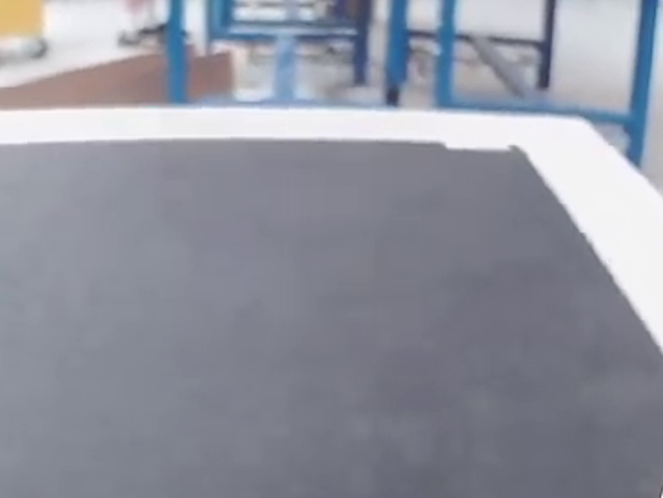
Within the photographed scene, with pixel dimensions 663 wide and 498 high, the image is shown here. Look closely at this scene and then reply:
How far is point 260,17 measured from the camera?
15.391ft

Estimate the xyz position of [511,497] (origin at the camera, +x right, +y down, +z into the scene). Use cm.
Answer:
(8.3, 11.2, 44.1)

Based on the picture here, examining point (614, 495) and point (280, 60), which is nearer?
point (614, 495)

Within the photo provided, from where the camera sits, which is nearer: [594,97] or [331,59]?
[594,97]

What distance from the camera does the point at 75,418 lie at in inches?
19.28

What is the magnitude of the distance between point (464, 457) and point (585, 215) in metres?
0.382

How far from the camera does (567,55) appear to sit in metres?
5.150

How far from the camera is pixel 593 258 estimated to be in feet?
2.338

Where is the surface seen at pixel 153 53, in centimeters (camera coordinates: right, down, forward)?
(-58.2, -65.8, 323.3)

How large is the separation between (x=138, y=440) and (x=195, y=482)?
45mm

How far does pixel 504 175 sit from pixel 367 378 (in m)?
0.399

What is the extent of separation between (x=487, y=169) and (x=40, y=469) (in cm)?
56.3

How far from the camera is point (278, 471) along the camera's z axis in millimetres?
453

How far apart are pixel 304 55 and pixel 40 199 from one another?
4136 millimetres

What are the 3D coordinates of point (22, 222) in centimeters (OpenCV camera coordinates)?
(-23.9, -2.3, 75.1)

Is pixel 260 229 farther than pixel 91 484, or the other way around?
pixel 260 229

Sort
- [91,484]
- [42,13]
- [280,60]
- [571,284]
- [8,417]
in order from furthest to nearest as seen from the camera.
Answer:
[42,13] > [280,60] > [571,284] > [8,417] > [91,484]

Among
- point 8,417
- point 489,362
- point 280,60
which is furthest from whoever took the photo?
point 280,60

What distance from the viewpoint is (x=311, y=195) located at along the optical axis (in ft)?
2.679

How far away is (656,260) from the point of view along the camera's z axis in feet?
2.350

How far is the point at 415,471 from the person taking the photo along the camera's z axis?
1.502 ft

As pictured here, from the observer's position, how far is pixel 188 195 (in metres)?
0.809

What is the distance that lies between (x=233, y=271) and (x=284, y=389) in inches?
6.35
